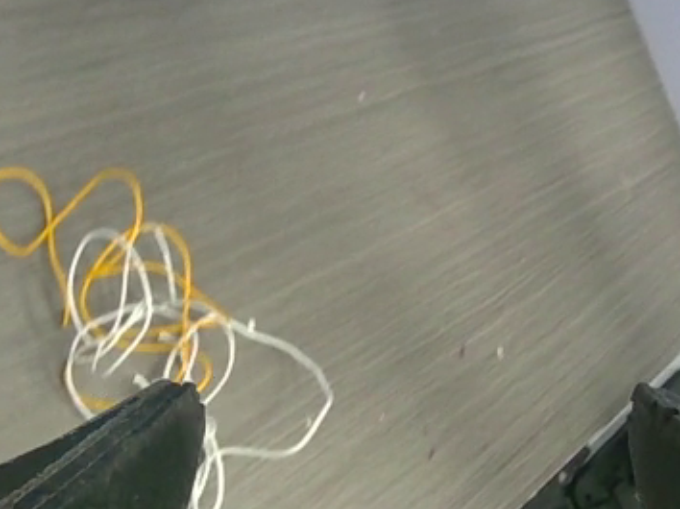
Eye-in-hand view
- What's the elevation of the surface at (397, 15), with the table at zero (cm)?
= 0.0
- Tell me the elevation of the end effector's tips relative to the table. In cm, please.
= 24.7
